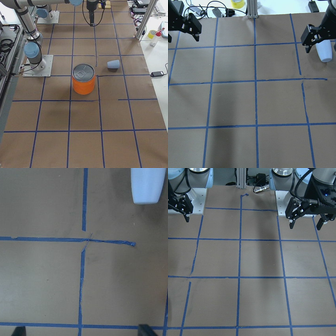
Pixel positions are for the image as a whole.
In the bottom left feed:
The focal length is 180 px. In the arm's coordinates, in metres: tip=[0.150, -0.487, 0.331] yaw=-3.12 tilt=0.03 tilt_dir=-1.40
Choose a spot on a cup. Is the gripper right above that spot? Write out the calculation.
Cup: at (147, 186)
Spot straight below the gripper: (73, 275)
Gap right in the picture: about 0.164 m
Gap up in the picture: about 0.205 m
Picture right, in the arm's axes = (cos(yaw), sin(yaw)) = (cos(-3.12), sin(-3.12)) = (-1.000, -0.022)
Picture up, in the arm's axes = (-sin(yaw), cos(yaw)) = (0.022, -1.000)
Move = gap right * picture right + gap up * picture up = 0.164 * (-1.000, -0.022) + 0.205 * (0.022, -1.000) = (-0.159, -0.209) m
Target = tip + move = (0.150, -0.487) + (-0.159, -0.209) = (-0.009, -0.696) m
Distance to move = sqrt((-0.159)^2 + (-0.209)^2) = 0.263 m
Lined up (within 0.02 m)? 0.263 >= 0.02, so no
